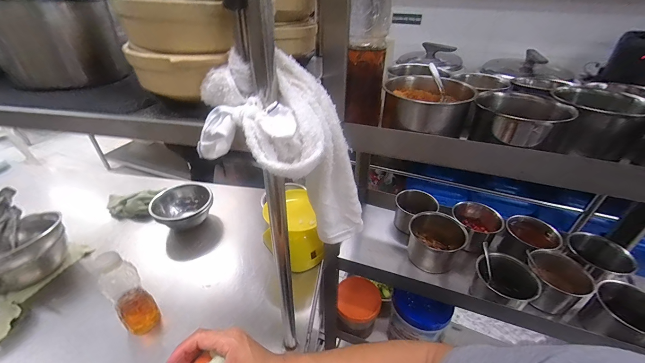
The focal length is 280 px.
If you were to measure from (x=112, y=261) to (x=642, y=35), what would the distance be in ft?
7.264

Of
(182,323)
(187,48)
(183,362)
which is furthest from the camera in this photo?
(182,323)

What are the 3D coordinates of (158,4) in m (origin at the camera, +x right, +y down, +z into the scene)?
(-0.142, -0.153, 0.241)

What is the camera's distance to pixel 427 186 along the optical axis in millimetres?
1536

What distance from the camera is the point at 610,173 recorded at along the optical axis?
0.380 m

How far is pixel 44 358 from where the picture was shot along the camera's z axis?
1.873 ft

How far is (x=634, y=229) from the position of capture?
0.906 meters

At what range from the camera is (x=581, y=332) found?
53.9cm

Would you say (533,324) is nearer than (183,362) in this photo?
No

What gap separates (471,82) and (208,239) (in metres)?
0.825

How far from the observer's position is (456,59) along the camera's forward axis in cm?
151.2

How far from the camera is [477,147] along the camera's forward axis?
420mm

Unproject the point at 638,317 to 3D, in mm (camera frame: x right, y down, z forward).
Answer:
(655, 282, 577)

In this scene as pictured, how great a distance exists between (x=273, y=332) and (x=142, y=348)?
0.909ft

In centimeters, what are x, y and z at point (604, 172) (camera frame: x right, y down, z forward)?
(38.6, -1.2, 38.2)

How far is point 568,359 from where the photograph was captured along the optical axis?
0.228 m

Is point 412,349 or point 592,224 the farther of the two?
point 592,224

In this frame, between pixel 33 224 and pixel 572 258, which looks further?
pixel 33 224

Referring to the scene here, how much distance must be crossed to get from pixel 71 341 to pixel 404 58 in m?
1.695

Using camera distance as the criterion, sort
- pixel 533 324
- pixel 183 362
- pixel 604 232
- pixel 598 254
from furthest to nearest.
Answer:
pixel 604 232 > pixel 598 254 > pixel 533 324 > pixel 183 362

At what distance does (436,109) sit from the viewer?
0.425 meters

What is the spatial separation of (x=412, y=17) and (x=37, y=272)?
6.313ft

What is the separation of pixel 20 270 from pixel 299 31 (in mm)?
877
